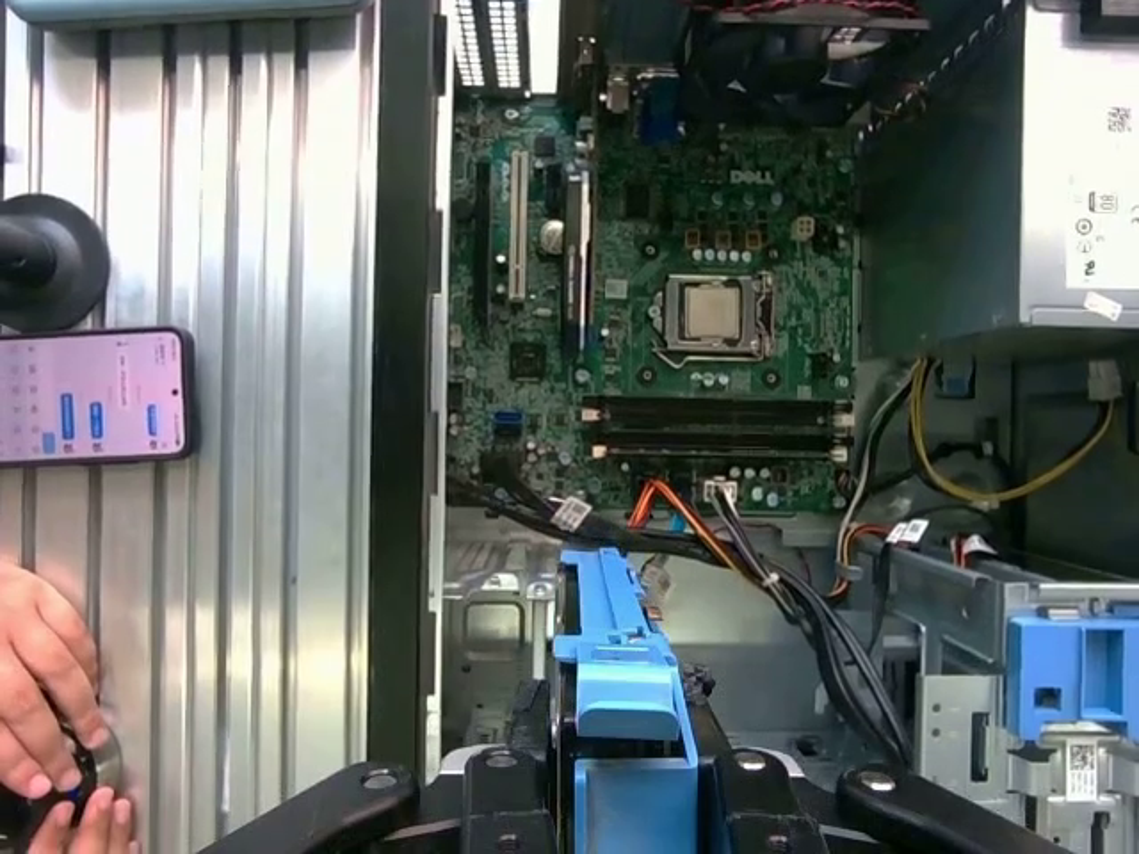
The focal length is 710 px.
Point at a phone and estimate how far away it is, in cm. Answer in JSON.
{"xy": [100, 395], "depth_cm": 41.3}
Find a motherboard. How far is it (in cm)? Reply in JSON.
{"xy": [654, 274], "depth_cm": 42.0}
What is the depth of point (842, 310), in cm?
42.6
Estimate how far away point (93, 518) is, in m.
0.427
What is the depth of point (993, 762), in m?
0.281
